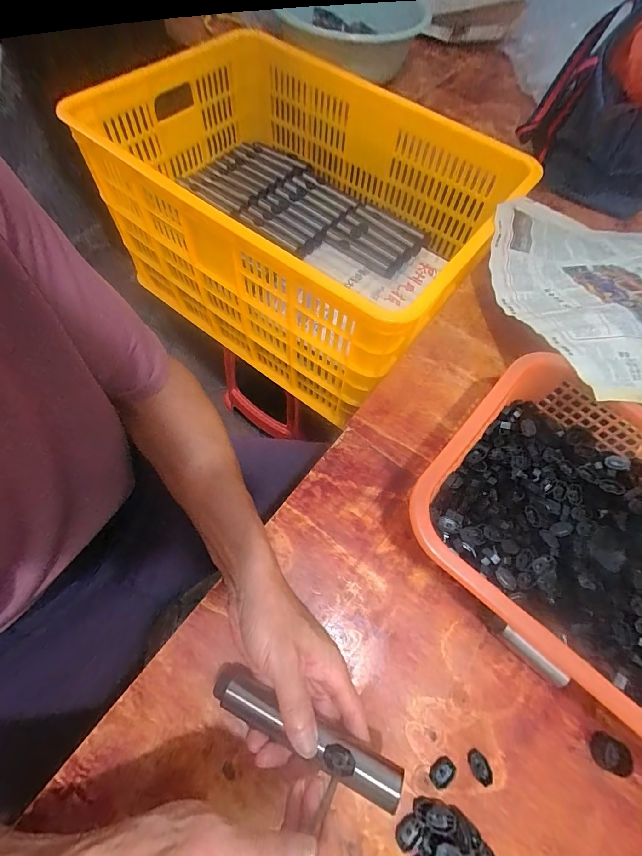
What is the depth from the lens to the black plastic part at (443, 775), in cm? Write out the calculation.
Edge pixels: (431, 783), (453, 762)
Actual size parallel to the image plane ~ 2.5 cm
Size in pixels = sqrt((453 - 431)**2 + (783 - 762)**2) = 30 px
Focal length ~ 370 px
Depth = focal length * actual size / size in pixels = 370 * 2.5 / 30 = 30.8 cm
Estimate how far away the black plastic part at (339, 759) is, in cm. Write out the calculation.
Edge pixels: (339, 743), (339, 780)
Actual size parallel to the image plane ~ 2.6 cm
Size in pixels = 780 - 743 = 37 px
Depth = focal length * actual size / size in pixels = 370 * 2.6 / 37 = 26.0 cm
